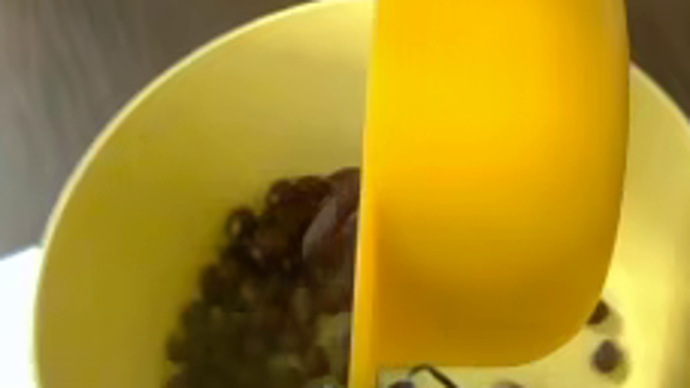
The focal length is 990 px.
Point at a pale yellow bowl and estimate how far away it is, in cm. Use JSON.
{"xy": [246, 116], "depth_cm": 20.9}
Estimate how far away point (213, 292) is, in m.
0.204
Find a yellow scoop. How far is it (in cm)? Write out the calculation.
Position in the image: (494, 92)
Edge pixels: (363, 144), (626, 160)
Size in the image = sqrt((626 - 363)^2 + (160 - 144)^2) = 263 px
True size: about 3.0 cm
Depth = focal length * true size / size in the image = 990 * 3.0 / 263 = 11.3 cm
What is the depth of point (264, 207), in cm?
21.7
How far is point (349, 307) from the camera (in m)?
0.202
